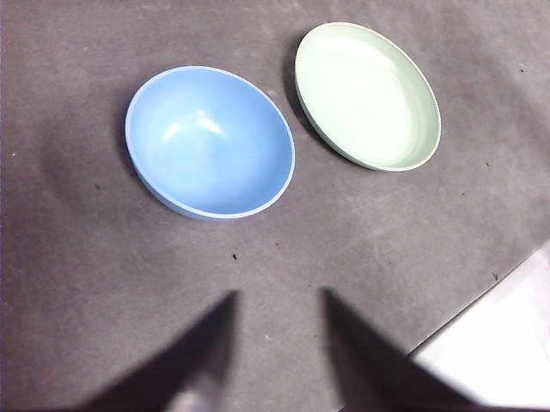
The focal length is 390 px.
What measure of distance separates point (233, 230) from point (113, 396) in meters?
0.28

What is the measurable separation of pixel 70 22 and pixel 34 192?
0.557ft

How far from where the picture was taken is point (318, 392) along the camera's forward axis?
327 millimetres

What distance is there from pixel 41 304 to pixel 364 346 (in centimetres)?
26.2

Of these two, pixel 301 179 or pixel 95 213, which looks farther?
pixel 301 179

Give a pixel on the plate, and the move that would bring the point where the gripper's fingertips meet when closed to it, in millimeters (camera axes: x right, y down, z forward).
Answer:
(367,94), offset (105, -168, 361)

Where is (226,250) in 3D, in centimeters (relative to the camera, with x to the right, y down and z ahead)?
(-4.8, 3.8, 33.9)

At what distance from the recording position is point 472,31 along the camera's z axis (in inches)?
25.89

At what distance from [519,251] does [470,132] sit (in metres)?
0.17

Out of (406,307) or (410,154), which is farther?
(410,154)

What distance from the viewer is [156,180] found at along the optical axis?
313 mm

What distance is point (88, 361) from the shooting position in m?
0.27

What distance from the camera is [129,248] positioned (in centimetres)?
30.6

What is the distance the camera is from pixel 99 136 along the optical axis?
329 millimetres

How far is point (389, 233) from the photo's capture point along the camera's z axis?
424 millimetres

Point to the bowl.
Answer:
(210, 141)

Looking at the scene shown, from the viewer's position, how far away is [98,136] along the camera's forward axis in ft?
1.08

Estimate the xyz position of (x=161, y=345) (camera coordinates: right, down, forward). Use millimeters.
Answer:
(-88, 103, 290)

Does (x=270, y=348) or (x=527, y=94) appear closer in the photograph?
(x=270, y=348)
